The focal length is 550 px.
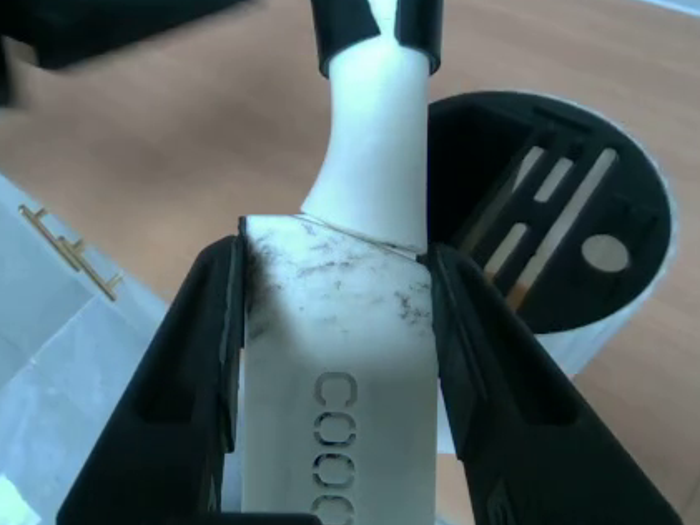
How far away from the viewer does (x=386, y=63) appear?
135 millimetres

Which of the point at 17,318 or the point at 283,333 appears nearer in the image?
the point at 283,333

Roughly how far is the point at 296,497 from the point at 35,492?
4.586 feet

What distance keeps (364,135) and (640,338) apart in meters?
0.402

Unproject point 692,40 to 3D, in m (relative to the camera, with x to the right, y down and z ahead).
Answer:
(0.379, -0.248, 0.652)

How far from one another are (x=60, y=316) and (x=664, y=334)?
1.294 m

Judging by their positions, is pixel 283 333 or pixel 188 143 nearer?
pixel 283 333

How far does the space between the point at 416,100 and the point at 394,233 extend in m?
0.034

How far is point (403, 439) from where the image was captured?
12.8 centimetres

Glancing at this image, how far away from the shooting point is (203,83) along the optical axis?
662 mm

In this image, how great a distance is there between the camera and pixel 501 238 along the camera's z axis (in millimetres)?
266

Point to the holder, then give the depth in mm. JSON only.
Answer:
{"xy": [597, 291], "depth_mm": 251}

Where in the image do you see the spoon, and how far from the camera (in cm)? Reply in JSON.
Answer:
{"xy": [338, 389], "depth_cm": 12.7}

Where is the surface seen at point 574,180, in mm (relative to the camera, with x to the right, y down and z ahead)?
(110, -41, 282)

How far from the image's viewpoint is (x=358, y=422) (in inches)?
4.99

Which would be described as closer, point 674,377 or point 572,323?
point 572,323

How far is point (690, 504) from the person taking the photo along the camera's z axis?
38.7 cm

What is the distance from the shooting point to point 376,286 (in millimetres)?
131

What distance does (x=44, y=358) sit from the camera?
136.5cm
